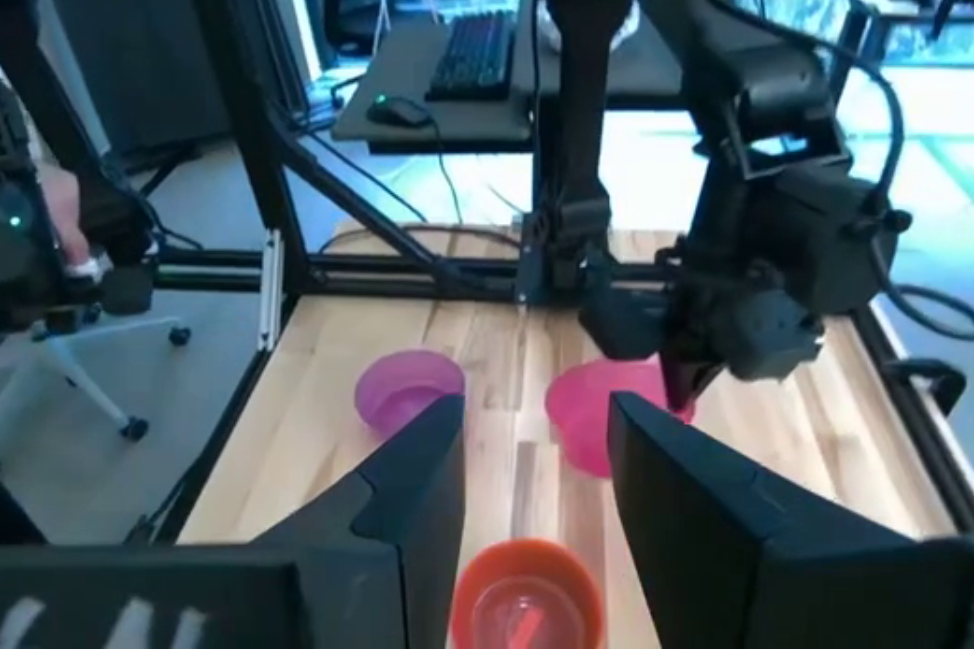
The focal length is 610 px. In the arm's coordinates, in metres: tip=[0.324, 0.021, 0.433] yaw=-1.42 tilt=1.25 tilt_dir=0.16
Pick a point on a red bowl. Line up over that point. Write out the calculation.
Red bowl: pixel (524, 599)
Spot straight below the gripper: below the picture
Error right in the picture ≈ 0.007 m
Error up in the picture ≈ 0.166 m
Picture right, in the arm's axes = (cos(yaw), sin(yaw)) = (cos(-1.42), sin(-1.42)) = (0.150, -0.989)
Picture up, in the arm's axes = (-sin(yaw), cos(yaw)) = (0.989, 0.150)
Move = error right · picture right + error up · picture up = 0.007 · (0.150, -0.989) + 0.166 · (0.989, 0.150) = (0.165, 0.018) m
Target = tip + move = (0.324, 0.021) + (0.165, 0.018) = (0.489, 0.039) m
Distance to move = √(0.165² + 0.018²) = 0.166 m
Lined up already (within 0.02 m)? 0.166 ≥ 0.02, so no
